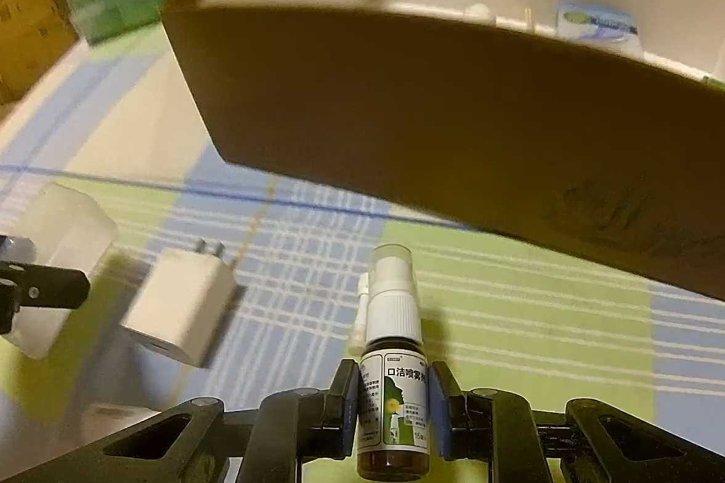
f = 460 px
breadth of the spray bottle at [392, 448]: 0.020 m
